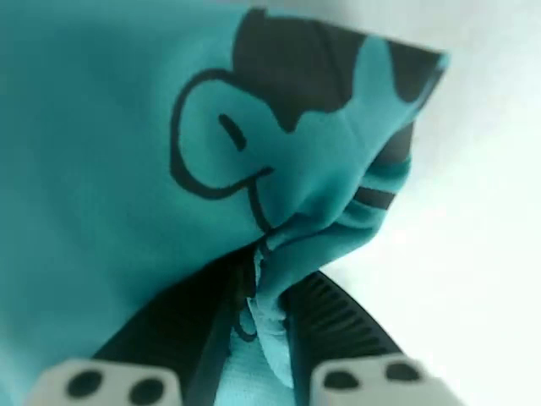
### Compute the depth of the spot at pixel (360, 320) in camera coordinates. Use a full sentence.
The z-distance from the camera to the spot at pixel (360, 320) is 9.7 centimeters.

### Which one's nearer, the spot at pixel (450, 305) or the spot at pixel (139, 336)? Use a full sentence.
Between the spot at pixel (450, 305) and the spot at pixel (139, 336), the lens is nearest to the spot at pixel (139, 336).

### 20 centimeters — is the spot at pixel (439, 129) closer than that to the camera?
yes

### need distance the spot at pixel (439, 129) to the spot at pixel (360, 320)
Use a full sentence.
The spot at pixel (360, 320) lies at a distance from the spot at pixel (439, 129) of about 5.4 centimeters.

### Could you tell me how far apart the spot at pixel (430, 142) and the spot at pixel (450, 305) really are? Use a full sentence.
The spot at pixel (430, 142) and the spot at pixel (450, 305) are 5.7 centimeters apart.

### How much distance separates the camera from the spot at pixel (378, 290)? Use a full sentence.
Along the camera's viewing axis, the spot at pixel (378, 290) is 12.7 centimeters out.

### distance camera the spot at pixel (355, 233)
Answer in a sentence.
The distance between the camera and the spot at pixel (355, 233) comes out to 10.8 centimeters.

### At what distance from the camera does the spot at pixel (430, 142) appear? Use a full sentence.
In this image, the depth of the spot at pixel (430, 142) is roughly 10.4 centimeters.

